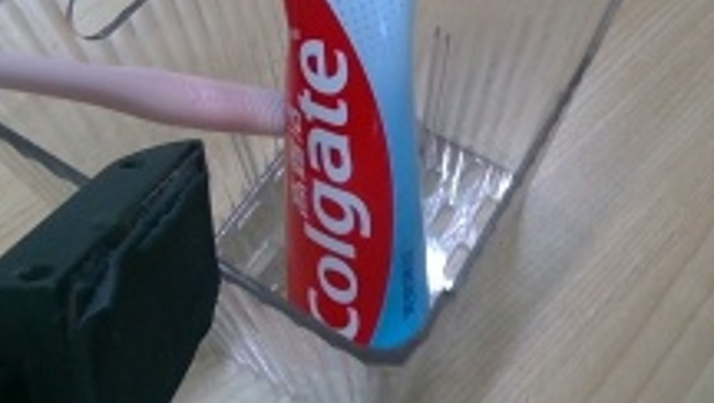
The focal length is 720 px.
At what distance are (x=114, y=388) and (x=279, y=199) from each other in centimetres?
15.9

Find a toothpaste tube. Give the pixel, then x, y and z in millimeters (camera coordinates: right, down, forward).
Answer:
(352, 97), at (-1, -21, 145)

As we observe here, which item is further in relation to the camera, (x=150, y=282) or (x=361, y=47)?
(x=361, y=47)

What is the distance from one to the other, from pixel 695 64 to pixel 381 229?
0.564ft

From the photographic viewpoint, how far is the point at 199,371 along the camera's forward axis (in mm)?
212

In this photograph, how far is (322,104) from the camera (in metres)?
0.15

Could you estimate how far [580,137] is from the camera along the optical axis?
247 millimetres

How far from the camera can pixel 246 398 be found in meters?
0.21

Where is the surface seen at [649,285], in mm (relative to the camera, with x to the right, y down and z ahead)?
(94, 27, 221)

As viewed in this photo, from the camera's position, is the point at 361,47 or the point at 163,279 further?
the point at 361,47

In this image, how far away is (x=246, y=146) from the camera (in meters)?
0.24

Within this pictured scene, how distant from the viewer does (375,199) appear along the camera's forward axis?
0.15 metres

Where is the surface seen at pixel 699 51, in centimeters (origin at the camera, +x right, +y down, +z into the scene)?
(13.3, -5.8, 26.4)

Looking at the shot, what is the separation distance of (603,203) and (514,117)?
47mm

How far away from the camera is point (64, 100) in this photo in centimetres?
14.3

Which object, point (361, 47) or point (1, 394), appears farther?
point (361, 47)

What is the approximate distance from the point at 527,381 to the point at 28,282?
164 millimetres

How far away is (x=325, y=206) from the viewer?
157 mm

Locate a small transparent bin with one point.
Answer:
(533,80)
